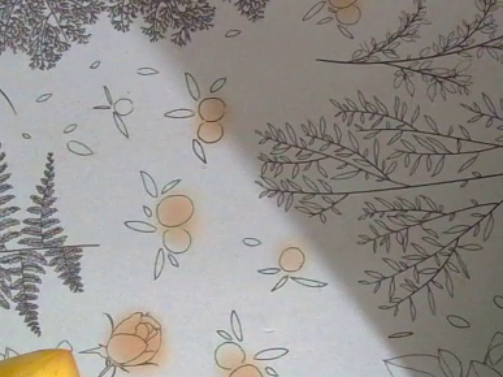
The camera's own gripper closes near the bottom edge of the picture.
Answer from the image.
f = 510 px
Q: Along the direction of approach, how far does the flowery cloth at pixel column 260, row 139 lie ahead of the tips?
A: 9.4 cm more.
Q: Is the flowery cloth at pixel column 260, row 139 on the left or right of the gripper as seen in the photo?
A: From what I can see, left.
